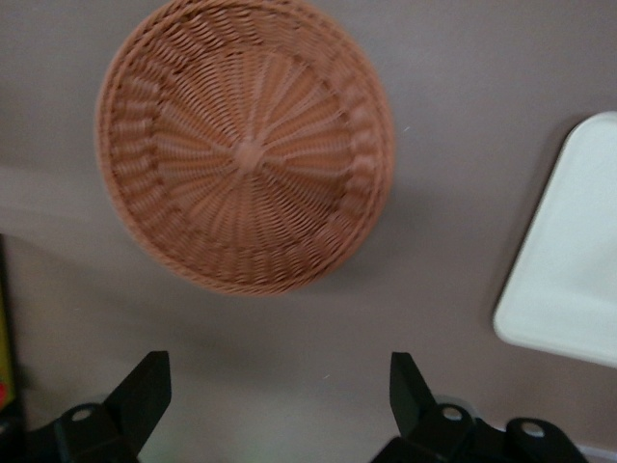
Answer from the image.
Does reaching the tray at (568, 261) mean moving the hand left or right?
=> right
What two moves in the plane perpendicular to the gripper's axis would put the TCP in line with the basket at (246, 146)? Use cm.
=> left 5.6 cm, up 10.8 cm
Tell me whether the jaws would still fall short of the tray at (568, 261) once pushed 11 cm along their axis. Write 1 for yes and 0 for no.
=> 1
